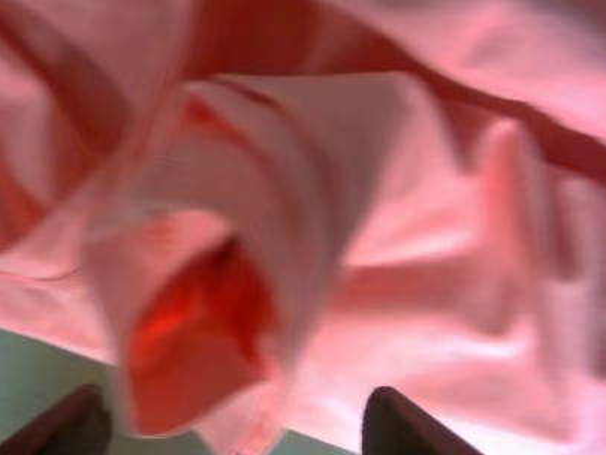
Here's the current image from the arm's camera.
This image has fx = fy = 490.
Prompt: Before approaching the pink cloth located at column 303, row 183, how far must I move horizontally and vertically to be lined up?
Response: 0.016 m right and 0.034 m up

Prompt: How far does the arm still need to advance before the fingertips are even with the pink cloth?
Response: 0.038 m

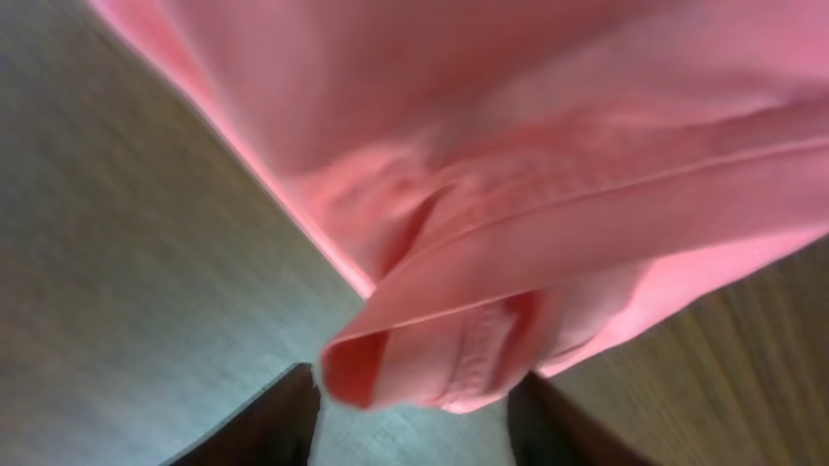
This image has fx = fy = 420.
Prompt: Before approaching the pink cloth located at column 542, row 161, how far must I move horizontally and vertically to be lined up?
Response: 0.027 m right and 0.048 m up

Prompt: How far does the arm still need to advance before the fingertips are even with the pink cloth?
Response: 0.013 m

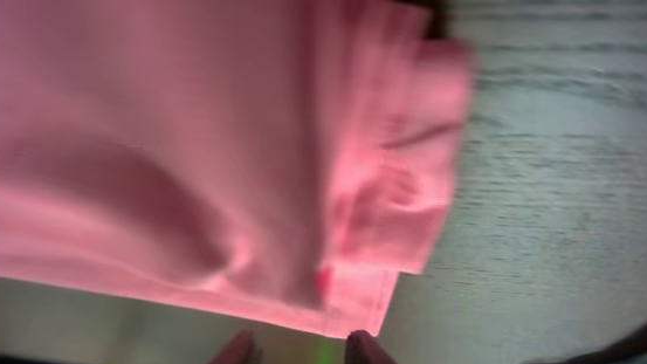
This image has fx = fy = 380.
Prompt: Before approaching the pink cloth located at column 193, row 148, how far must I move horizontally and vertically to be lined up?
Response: 0.030 m left and 0.043 m up

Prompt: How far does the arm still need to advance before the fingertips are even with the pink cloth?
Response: 0.032 m

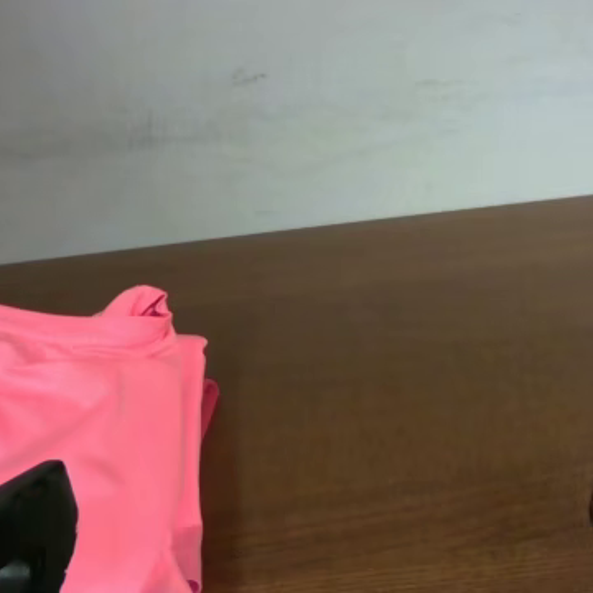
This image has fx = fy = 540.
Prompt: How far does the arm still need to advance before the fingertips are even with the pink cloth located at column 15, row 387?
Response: 0.162 m

